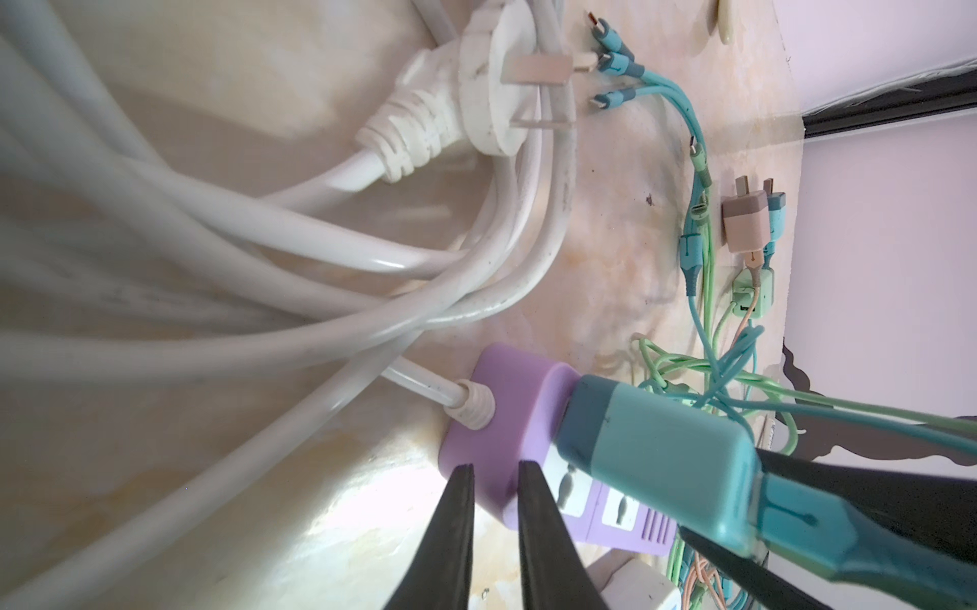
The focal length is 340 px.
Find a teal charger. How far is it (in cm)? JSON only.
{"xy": [626, 433], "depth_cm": 9.6}
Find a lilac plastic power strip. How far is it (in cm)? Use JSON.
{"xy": [530, 382], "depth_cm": 10.5}
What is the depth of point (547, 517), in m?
0.071
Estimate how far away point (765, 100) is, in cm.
39.9
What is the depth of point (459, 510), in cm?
7.3
